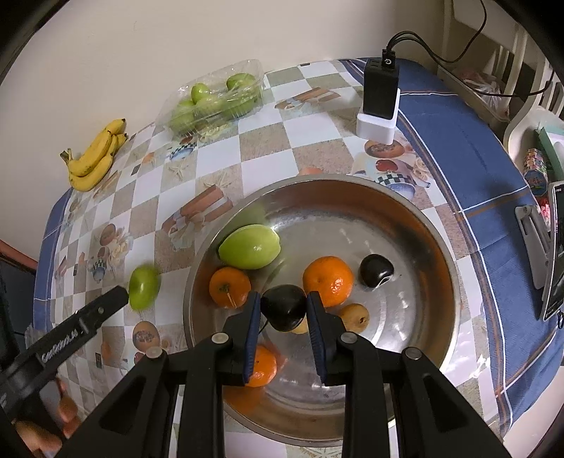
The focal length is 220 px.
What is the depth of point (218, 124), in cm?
30.2
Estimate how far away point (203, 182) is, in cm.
26.1
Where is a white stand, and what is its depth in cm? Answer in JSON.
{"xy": [376, 127], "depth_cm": 20.9}
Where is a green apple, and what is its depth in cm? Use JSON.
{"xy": [250, 247], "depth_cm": 17.8}
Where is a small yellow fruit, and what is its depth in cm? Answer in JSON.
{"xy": [356, 317], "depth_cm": 14.7}
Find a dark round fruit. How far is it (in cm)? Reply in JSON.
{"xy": [284, 310], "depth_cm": 11.3}
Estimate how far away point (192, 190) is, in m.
0.26
